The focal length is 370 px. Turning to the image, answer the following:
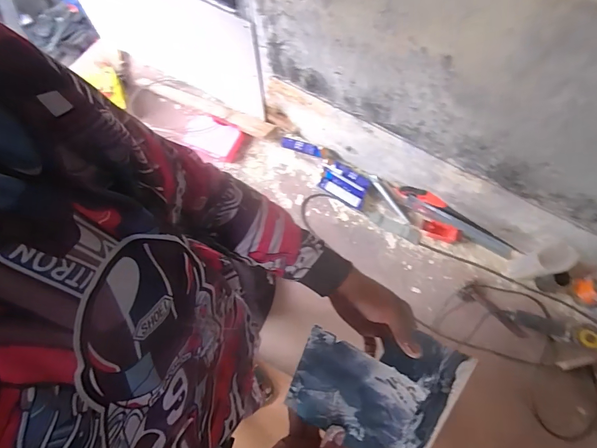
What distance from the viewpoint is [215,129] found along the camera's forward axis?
1.693m

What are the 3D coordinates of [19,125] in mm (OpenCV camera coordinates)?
(-142, -50, 190)

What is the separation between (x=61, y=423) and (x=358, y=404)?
316 mm

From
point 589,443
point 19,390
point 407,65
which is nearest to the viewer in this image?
point 19,390

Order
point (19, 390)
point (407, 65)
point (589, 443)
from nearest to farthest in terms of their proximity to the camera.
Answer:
point (19, 390) < point (407, 65) < point (589, 443)

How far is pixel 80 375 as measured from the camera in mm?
220

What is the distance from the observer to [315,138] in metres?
1.624

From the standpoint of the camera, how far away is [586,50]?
0.785 meters

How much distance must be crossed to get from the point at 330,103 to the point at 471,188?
0.602 m

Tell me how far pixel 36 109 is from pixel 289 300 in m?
1.420

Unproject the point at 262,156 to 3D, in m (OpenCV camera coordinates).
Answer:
(-0.161, -0.301, 1.679)

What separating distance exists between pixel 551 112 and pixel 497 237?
70.2cm

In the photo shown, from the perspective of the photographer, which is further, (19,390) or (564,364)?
(564,364)

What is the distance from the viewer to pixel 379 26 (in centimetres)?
100.0

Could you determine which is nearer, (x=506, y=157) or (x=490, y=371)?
(x=506, y=157)

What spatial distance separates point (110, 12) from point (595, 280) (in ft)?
7.172

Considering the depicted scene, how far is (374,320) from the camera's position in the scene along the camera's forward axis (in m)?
0.471

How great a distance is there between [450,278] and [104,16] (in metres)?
1.839

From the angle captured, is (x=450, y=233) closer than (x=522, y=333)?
No

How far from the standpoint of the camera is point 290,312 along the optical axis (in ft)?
4.980

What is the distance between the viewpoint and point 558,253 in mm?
1379

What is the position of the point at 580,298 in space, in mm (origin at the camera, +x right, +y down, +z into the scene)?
(1059, 280, 1406)

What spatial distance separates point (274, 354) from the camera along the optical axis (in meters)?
1.394
